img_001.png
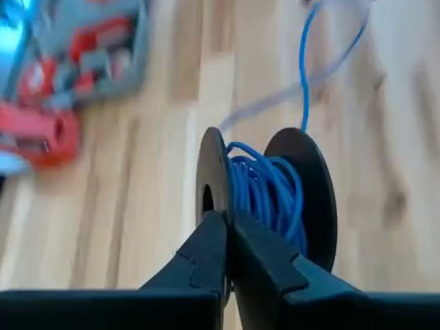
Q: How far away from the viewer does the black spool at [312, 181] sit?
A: 5.5 in
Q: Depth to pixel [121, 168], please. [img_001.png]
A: 14.5 in
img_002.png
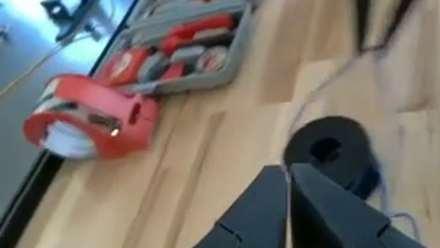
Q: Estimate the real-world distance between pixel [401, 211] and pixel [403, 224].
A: 0.4 in
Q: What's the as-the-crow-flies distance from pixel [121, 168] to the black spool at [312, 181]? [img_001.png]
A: 10.7 in
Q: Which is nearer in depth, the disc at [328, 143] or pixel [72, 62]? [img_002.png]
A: the disc at [328, 143]
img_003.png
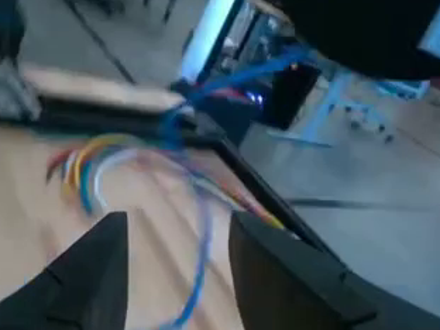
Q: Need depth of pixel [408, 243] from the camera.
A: 112.7 in
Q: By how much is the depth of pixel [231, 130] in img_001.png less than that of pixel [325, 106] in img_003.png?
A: 127.7 in
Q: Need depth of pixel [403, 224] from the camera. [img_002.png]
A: 12.5 in
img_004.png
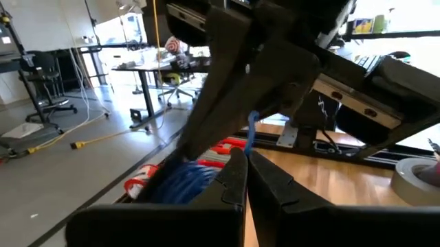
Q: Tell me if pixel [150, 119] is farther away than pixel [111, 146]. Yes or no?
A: yes
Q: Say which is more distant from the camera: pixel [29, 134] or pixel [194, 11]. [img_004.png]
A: pixel [29, 134]
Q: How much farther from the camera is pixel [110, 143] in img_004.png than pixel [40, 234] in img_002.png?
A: 85.7 in
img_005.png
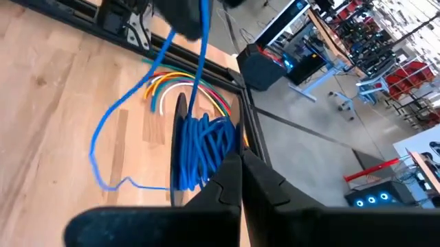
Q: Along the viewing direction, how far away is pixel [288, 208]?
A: 2.2 in
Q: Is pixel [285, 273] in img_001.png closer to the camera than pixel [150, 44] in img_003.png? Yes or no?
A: yes
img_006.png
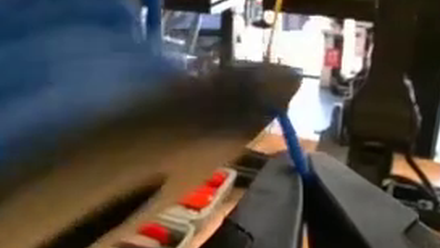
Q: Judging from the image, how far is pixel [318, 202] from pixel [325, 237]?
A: 0.2 in
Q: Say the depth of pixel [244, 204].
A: 3.1 in
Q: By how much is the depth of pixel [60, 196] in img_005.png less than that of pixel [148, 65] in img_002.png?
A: 11.7 in
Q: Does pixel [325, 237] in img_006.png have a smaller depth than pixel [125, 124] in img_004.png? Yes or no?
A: yes
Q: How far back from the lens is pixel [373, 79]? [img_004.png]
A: 5.0 in
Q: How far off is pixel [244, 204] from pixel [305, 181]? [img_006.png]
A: 0.6 in
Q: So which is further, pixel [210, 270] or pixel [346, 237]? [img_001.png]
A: pixel [346, 237]
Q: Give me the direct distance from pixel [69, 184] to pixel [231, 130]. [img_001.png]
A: 8.1 in
